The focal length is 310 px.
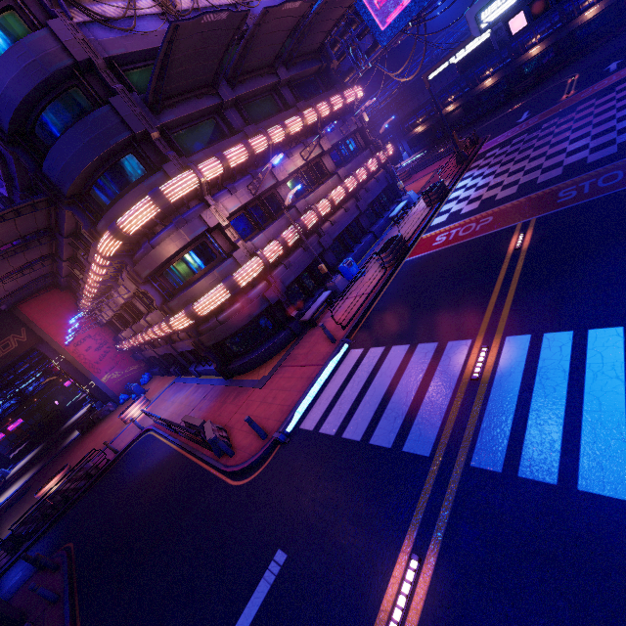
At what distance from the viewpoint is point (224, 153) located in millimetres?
15016

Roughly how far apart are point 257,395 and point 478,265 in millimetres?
10648

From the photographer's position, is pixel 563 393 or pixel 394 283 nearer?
pixel 563 393

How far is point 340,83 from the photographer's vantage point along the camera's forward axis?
22438mm

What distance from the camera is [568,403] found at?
6.04m

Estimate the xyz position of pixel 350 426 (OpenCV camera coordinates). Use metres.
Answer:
(1.10, 3.33, 9.16)

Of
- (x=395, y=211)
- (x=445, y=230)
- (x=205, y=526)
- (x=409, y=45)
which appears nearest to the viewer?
(x=205, y=526)

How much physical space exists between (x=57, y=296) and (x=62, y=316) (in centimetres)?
190

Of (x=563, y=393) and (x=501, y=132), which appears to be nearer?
(x=563, y=393)

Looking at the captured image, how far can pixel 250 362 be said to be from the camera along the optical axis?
55.1 feet

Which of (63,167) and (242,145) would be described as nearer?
(63,167)

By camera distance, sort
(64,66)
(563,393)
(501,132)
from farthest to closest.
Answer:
1. (501,132)
2. (64,66)
3. (563,393)

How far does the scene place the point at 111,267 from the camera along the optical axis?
1673 centimetres

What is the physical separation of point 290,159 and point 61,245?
1559cm

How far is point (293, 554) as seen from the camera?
6996mm

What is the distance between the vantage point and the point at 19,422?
2511 inches

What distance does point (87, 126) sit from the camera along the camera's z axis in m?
12.7

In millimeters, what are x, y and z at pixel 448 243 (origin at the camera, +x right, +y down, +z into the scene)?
(6641, -3428, 15344)

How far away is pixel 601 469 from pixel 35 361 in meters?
43.3

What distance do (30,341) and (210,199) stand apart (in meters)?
27.2

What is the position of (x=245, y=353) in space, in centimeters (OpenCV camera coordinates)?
(-368, 223, 1720)

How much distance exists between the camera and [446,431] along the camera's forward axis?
281 inches

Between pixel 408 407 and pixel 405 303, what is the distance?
18.6 ft
